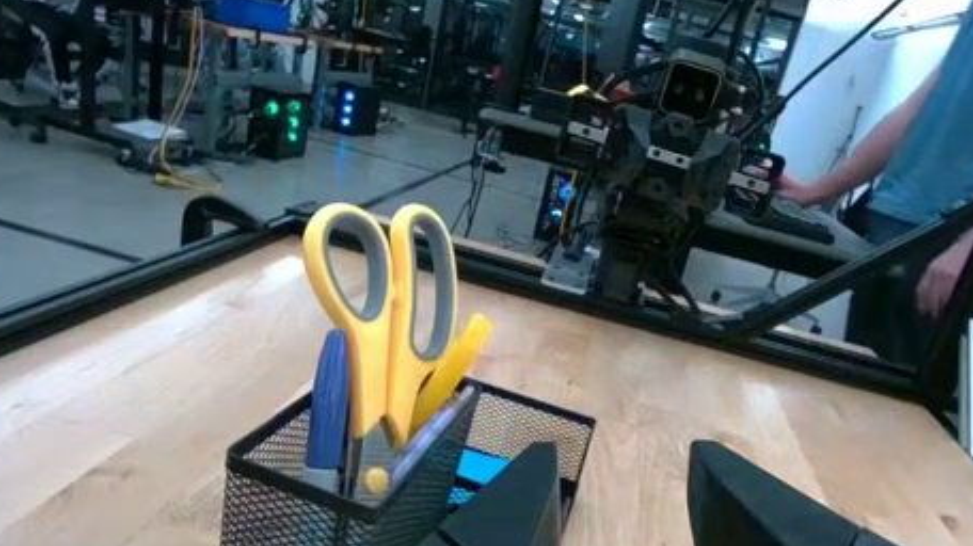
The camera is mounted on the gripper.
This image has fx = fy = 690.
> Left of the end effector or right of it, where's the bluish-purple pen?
Left
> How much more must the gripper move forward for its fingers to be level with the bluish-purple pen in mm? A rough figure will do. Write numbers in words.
One hundred fifty-two millimetres
